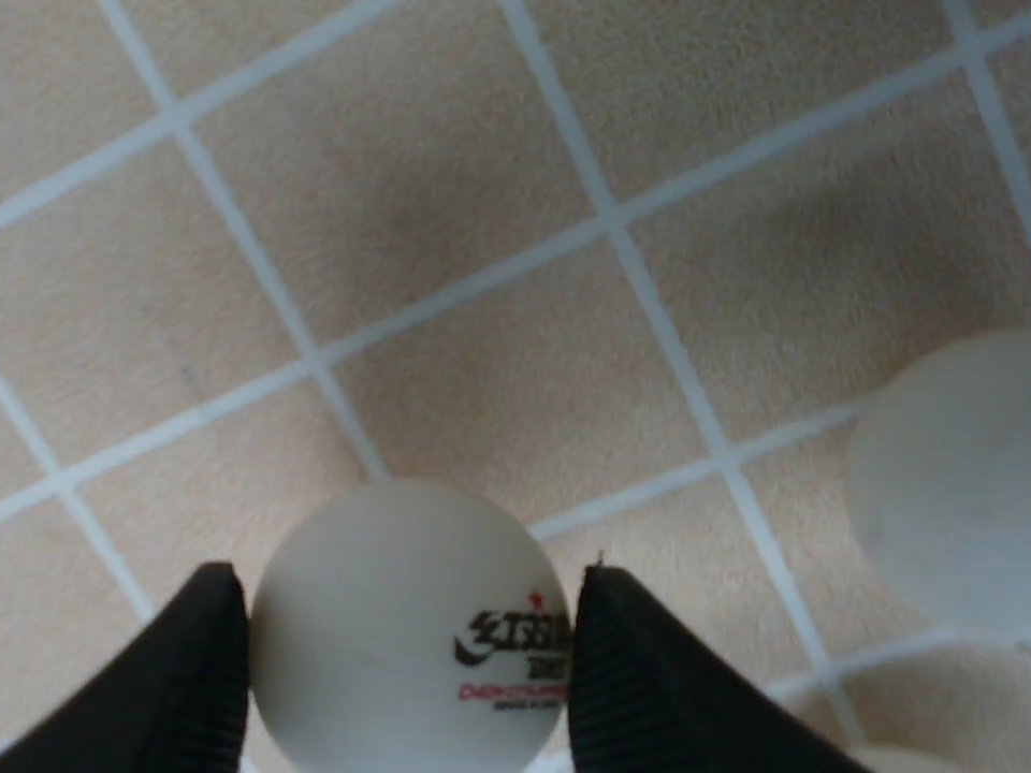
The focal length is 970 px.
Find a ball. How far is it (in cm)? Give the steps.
Location: (961, 443)
Edges: (959, 343), (959, 631)
Size in pixels = 631 − 343 = 288 px
Physical size ≈ 3.5 cm
Depth = focal length × physical size / size in pixels = 970 × 3.5 / 288 = 11.8 cm
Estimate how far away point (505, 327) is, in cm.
14.2
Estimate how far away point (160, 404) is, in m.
0.153
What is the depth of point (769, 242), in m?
0.133
